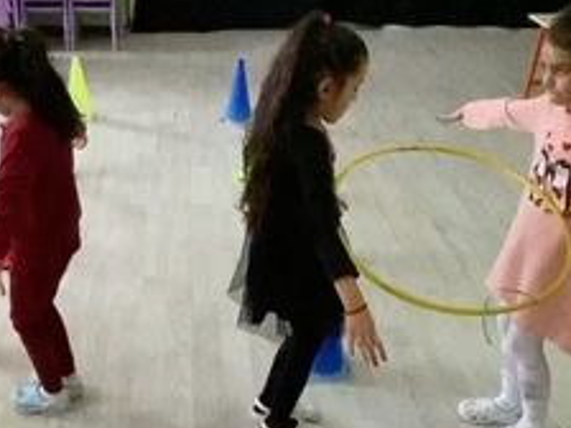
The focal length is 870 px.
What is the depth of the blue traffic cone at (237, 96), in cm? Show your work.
Edge pixels: (244, 58), (229, 123)
Physical span ≈ 33.7 cm
Span in pixels = √((244 - 229)² + (123 - 58)²) = 67 px
Depth = focal length · physical span / span in pixels = 870 · 33.7 / 67 = 437.6 cm
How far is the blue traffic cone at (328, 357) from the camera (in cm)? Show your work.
Edge pixels: (332, 335), (332, 382)
Physical span ≈ 13.6 cm
Span in pixels = 382 - 335 = 47 px
Depth = focal length · physical span / span in pixels = 870 · 13.6 / 47 = 251.7 cm
